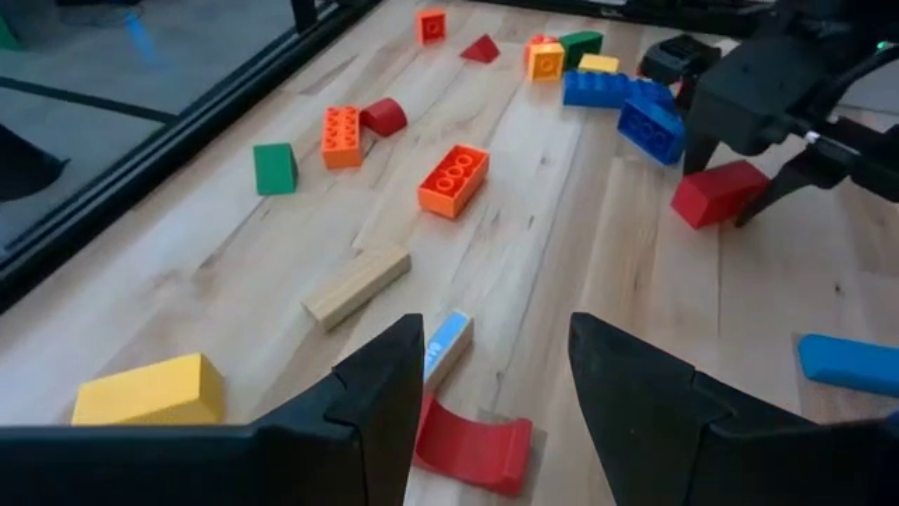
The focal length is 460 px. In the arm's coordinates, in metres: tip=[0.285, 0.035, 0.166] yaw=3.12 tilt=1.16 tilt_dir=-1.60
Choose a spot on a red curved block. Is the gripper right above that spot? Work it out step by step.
Red curved block: pixel (471, 443)
Where the gripper would land: below the image
Gap right in the image ~ -0.001 m
Gap up in the image ~ 0.037 m
Image right, in the arm's axes = (cos(yaw), sin(yaw)) = (cos(3.12), sin(3.12)) = (-1.000, 0.022)
Image up, in the arm's axes = (-sin(yaw), cos(yaw)) = (-0.022, -1.000)
Move = gap right * image right + gap up * image up = -0.001 * (-1.000, 0.022) + 0.037 * (-0.022, -1.000) = (0.000, -0.037) m
New position = tip + move = (0.285, 0.035) + (0.000, -0.037) = (0.285, -0.002) m
Distance to move = sqrt(0.000**2 + (-0.037)**2) = 0.037 m
Lined up (within 0.02 m)? 0.037 >= 0.02, so no
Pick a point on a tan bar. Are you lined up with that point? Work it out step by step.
Tan bar: pixel (357, 286)
Where the gripper would land: below the image
Gap right in the image ~ -0.072 m
Gap up in the image ~ 0.135 m
Image right, in the arm's axes = (cos(yaw), sin(yaw)) = (cos(3.12), sin(3.12)) = (-1.000, 0.022)
Image up, in the arm's axes = (-sin(yaw), cos(yaw)) = (-0.022, -1.000)
Move = gap right * image right + gap up * image up = -0.072 * (-1.000, 0.022) + 0.135 * (-0.022, -1.000) = (0.069, -0.137) m
New position = tip + move = (0.285, 0.035) + (0.069, -0.137) = (0.354, -0.102) m
Distance to move = sqrt(0.069**2 + (-0.137)**2) = 0.153 m
Lined up (within 0.02 m)? 0.153 >= 0.02, so no
